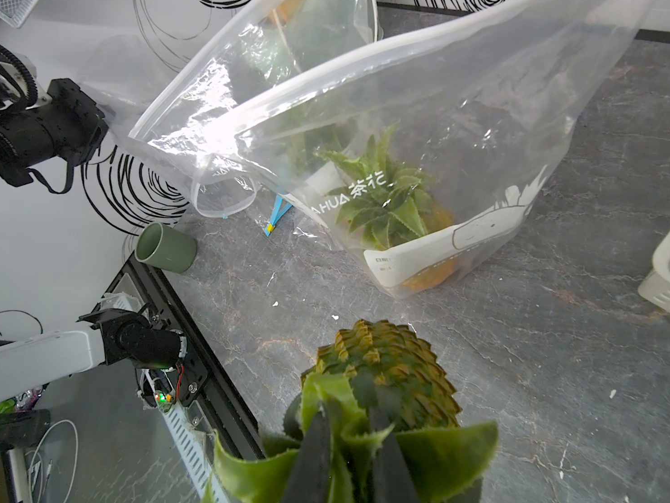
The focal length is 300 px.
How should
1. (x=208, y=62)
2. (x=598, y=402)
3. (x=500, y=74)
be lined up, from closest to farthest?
(x=500, y=74)
(x=208, y=62)
(x=598, y=402)

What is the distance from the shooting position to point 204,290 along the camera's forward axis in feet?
1.981

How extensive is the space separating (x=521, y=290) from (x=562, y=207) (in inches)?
4.28

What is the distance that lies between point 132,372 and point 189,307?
0.170 metres

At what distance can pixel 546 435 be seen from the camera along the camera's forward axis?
0.300 meters

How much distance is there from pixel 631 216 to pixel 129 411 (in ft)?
2.725

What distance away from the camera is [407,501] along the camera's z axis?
0.060m

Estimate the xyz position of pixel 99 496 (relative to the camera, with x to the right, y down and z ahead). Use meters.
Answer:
(-0.418, 0.408, 0.556)

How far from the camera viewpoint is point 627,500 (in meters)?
0.260

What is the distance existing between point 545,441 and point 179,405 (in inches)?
21.34

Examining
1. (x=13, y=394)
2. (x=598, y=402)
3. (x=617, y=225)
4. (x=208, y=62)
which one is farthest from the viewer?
(x=13, y=394)

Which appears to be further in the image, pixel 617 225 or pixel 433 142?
pixel 617 225

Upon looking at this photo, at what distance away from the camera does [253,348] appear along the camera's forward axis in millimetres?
506

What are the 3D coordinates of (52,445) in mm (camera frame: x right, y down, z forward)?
(-598, 384, 667)

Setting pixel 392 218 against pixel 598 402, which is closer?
pixel 392 218

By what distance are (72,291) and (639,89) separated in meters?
1.068

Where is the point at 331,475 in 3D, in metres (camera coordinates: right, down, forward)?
(-0.001, 0.051, 0.074)

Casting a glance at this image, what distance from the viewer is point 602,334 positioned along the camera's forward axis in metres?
0.303

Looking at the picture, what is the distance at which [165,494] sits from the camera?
491mm

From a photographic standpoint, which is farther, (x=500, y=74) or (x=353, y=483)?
(x=500, y=74)

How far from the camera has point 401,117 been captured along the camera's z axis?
0.182 m

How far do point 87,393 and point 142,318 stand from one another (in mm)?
319

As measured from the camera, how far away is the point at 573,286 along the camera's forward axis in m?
0.328
